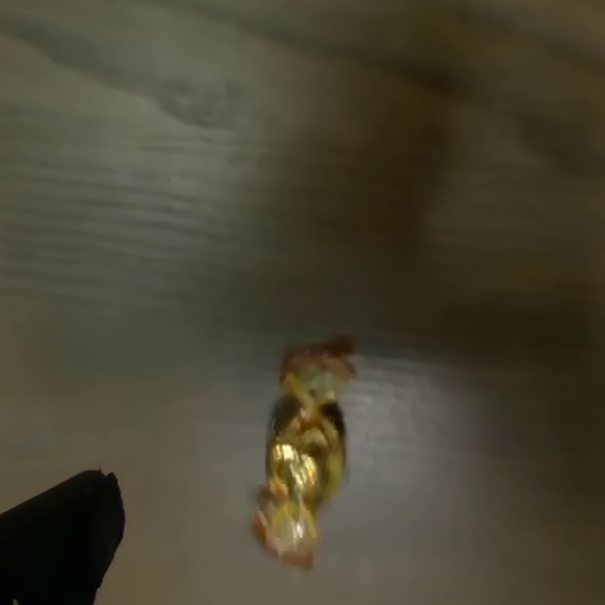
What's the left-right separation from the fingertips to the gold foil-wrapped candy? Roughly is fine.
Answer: 2 cm left
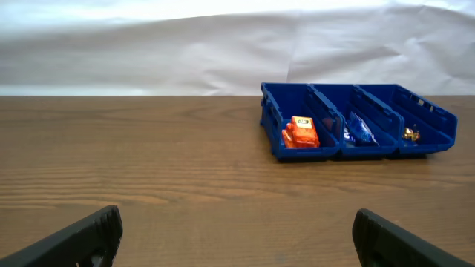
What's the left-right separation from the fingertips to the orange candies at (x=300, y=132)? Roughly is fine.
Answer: 9 cm right
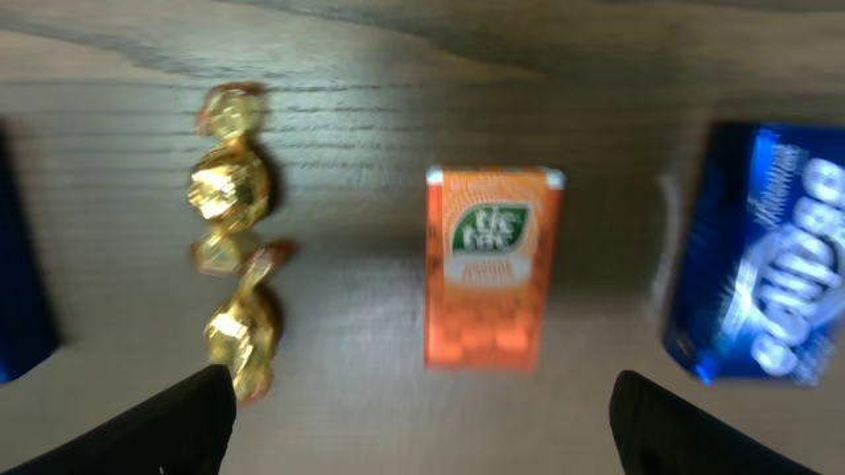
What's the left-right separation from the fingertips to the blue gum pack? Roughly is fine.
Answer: 9 cm right
